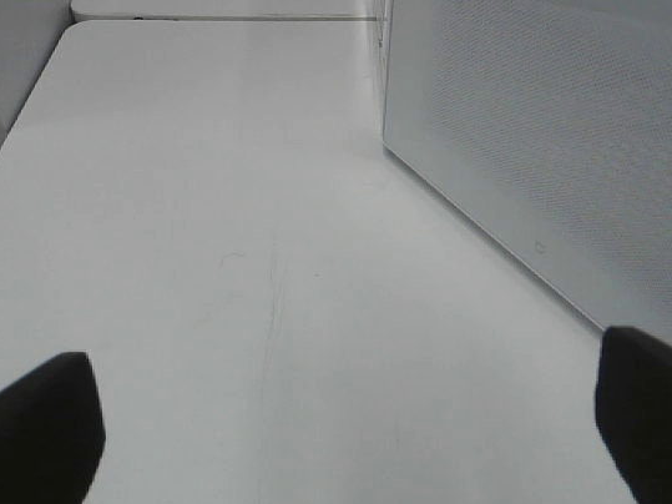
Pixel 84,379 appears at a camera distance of 117 mm.
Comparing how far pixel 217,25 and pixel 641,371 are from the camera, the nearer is pixel 641,371.
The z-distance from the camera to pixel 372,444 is 379 mm.
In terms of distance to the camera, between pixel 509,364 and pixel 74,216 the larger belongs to pixel 74,216.
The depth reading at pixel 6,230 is 498 mm.
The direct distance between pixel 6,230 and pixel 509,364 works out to 397 mm.
